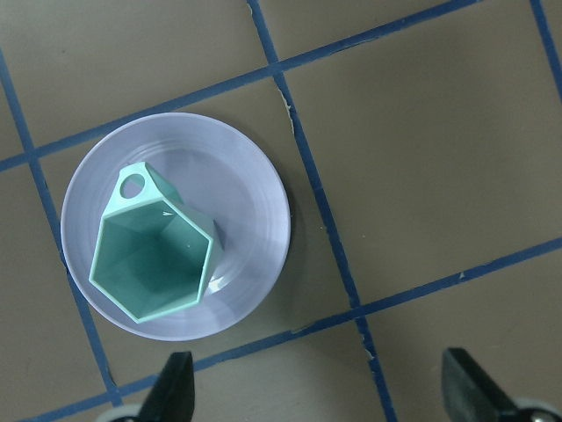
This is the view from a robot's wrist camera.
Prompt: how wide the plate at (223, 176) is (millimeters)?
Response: 199

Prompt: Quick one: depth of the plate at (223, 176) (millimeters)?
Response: 373

